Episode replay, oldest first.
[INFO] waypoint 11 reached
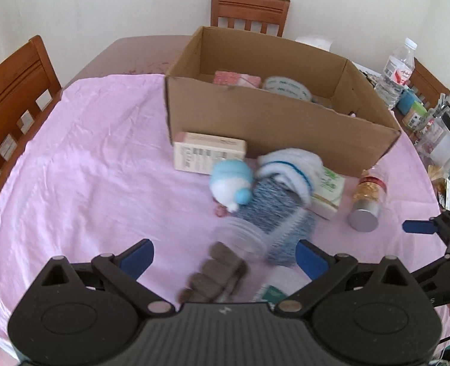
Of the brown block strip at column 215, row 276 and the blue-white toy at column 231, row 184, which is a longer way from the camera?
the blue-white toy

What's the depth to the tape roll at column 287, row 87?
36.3 centimeters

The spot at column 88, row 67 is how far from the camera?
43.1 centimeters

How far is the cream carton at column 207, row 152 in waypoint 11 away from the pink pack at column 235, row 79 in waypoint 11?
17.7 centimeters

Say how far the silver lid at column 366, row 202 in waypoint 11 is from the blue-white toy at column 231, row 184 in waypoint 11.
16.2 centimeters

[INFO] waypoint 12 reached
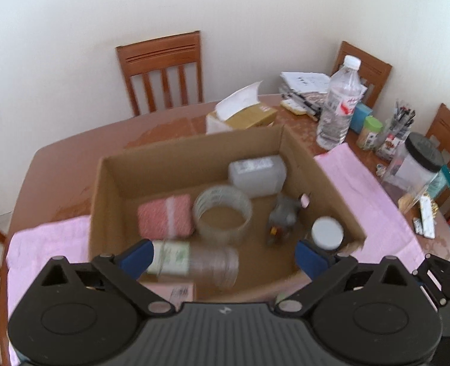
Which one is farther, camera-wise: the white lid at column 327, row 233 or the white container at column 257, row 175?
the white container

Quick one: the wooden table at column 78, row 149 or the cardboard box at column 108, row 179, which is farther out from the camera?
the wooden table

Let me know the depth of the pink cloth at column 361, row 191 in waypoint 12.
38.4 centimeters

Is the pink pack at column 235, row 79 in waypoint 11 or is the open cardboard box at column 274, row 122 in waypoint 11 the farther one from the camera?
the pink pack

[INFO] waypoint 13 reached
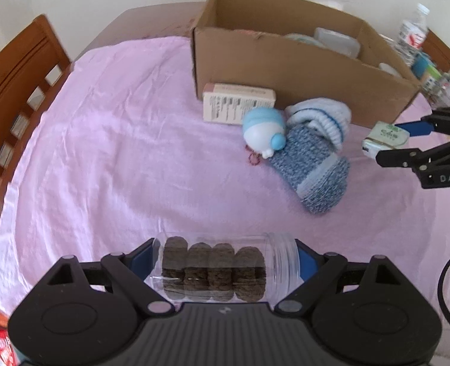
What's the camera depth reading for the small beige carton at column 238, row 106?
23.6 centimeters

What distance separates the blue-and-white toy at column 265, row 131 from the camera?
20.9 centimeters

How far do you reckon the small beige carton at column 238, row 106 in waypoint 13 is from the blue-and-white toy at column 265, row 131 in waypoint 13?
5.1 centimeters

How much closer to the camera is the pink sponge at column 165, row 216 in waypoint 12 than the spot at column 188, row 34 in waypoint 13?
7.6 centimeters

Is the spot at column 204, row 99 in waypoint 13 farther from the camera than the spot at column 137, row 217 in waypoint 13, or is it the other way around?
the spot at column 204, row 99 in waypoint 13

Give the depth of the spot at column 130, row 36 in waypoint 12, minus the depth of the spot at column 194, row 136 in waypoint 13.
52.5 centimeters

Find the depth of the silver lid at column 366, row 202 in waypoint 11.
22.5 centimeters

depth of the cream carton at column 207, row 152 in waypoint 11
24.4 centimeters

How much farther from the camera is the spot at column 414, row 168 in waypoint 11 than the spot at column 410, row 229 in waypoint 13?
13.2 centimeters

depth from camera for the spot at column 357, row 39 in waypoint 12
93.0 centimeters

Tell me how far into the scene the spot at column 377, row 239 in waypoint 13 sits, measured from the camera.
19.8 centimeters

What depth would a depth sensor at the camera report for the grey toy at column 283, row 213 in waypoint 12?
29.0 centimeters

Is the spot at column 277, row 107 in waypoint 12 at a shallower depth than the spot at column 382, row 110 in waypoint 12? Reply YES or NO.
YES

